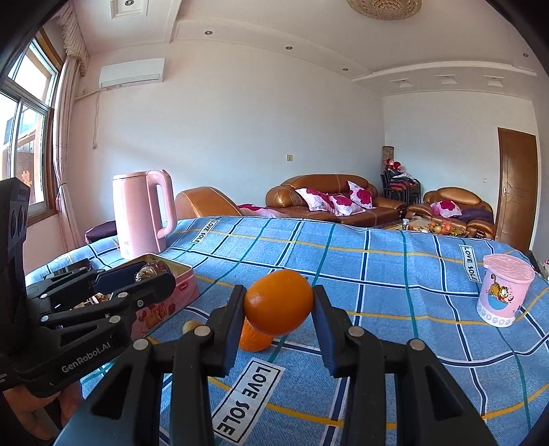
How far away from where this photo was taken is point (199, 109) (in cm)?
204.2

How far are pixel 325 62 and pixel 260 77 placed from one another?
126.2 centimetres

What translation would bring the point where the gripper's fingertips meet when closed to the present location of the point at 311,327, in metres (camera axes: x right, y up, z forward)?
(0.041, -0.075, 0.109)

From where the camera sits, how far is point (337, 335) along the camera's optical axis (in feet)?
0.251

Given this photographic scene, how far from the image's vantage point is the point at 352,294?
293 mm

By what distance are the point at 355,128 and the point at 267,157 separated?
194.3 cm

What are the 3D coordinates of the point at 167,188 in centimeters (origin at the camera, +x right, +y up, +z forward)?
(-25.8, 11.1, 44.0)

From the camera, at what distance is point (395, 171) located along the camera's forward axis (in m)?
3.387

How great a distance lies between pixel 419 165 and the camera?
3.295 m

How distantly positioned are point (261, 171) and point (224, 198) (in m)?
1.438

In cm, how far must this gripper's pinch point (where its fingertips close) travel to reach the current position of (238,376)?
11.4

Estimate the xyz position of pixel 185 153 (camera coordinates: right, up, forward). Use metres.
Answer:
(-1.042, 0.949, 2.116)

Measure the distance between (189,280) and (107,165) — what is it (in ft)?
7.707

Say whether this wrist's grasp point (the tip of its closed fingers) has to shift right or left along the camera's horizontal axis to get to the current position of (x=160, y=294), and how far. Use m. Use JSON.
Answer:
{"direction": "left", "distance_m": 0.086}

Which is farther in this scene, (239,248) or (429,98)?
(429,98)

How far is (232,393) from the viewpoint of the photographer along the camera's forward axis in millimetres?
150

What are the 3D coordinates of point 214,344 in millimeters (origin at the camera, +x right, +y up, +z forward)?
(-24, -43, 73)

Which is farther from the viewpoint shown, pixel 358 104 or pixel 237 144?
pixel 358 104

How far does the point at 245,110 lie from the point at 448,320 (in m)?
2.807

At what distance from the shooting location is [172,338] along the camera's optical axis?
0.690ft

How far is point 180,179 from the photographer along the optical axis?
2166mm

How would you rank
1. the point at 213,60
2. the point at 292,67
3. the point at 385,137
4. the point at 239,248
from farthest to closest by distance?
the point at 385,137, the point at 292,67, the point at 213,60, the point at 239,248

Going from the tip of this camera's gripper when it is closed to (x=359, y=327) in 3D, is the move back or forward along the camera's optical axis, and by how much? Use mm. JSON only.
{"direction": "back", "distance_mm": 51}

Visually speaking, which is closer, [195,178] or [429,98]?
[195,178]

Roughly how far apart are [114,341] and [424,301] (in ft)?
1.149

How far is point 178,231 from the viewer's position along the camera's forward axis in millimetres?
576

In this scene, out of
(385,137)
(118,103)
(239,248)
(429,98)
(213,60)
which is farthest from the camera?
(385,137)
